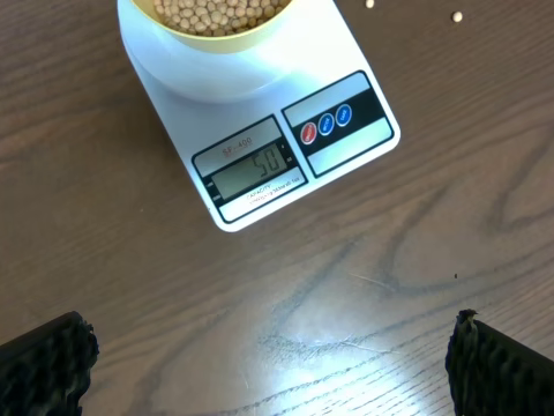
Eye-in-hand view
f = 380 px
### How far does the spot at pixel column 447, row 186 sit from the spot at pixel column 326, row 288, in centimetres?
12.2 cm

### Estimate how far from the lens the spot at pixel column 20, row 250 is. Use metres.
0.282 m

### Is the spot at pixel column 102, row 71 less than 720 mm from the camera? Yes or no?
yes

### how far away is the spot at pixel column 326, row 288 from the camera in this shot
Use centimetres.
28.2 cm

